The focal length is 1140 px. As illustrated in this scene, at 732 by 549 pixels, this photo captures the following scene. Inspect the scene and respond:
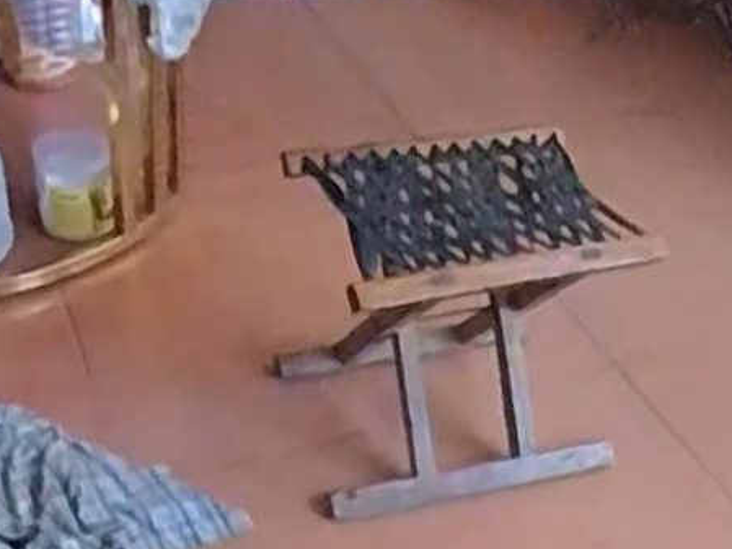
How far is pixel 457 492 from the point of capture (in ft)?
3.88

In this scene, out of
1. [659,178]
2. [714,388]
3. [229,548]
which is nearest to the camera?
[229,548]

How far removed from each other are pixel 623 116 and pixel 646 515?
1.10m

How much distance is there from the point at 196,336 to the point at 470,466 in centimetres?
37.2

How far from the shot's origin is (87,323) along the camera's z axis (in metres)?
1.40

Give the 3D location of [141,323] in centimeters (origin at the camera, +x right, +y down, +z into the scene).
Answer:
(-26.9, 5.8, 139.0)

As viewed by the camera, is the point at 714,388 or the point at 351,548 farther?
the point at 714,388

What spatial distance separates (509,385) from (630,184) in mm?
850

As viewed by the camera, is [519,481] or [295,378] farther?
[295,378]

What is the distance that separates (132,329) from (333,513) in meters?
0.38

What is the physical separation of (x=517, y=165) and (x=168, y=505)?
1.659ft

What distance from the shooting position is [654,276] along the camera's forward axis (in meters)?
1.67

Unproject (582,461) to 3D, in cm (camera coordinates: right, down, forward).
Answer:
(23.4, 20.3, 121.9)

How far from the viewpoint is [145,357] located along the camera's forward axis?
1371 mm

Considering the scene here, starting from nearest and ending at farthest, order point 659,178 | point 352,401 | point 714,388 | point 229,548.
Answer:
point 229,548 → point 352,401 → point 714,388 → point 659,178

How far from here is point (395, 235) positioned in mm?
1089

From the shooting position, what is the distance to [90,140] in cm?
150.9

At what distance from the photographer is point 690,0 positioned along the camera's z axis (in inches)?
86.66

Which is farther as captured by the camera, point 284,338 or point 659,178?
point 659,178

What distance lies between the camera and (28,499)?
1146 millimetres

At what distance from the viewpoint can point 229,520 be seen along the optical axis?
116.2 cm

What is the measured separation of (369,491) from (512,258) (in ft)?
1.00

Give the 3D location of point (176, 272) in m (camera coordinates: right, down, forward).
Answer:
(-0.230, -0.002, 1.409)
